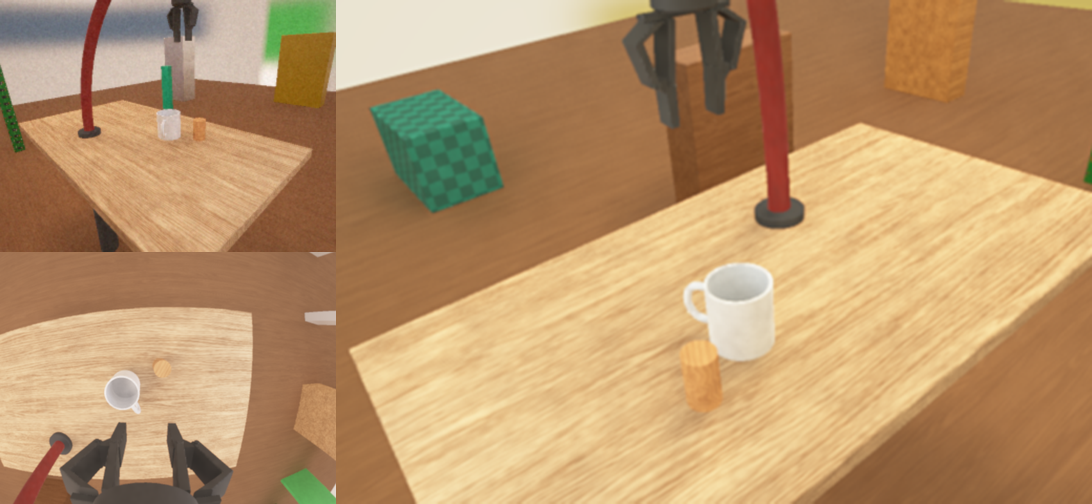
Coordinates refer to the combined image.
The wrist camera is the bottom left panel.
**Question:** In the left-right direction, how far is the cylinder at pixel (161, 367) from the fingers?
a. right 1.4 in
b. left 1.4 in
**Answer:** a.

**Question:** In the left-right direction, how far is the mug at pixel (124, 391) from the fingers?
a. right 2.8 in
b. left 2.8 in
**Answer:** b.

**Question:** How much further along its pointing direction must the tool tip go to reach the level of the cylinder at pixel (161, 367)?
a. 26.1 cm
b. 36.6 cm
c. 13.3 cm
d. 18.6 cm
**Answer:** a.

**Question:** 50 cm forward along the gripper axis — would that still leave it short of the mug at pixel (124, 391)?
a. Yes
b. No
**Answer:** b.

